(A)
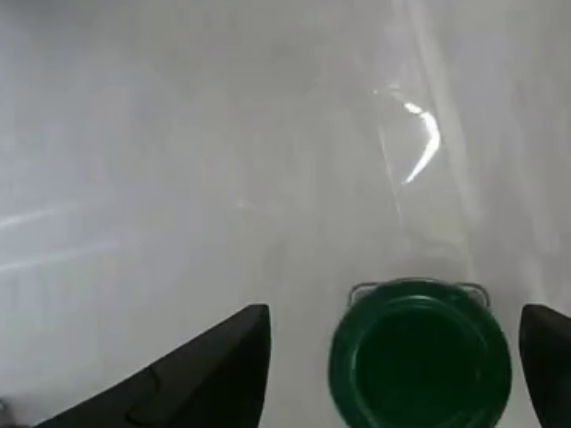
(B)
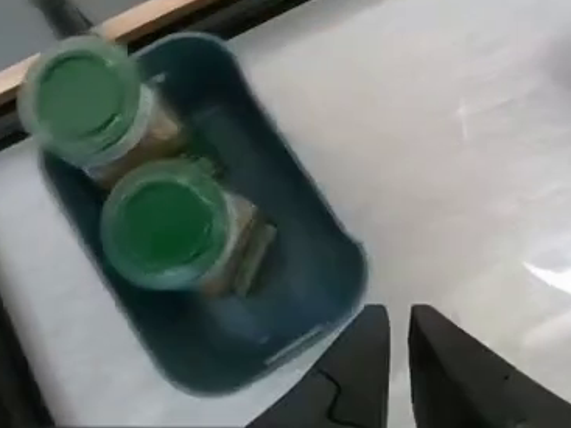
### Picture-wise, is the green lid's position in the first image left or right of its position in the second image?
right

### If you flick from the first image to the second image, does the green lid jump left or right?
left

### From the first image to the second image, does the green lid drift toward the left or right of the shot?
left

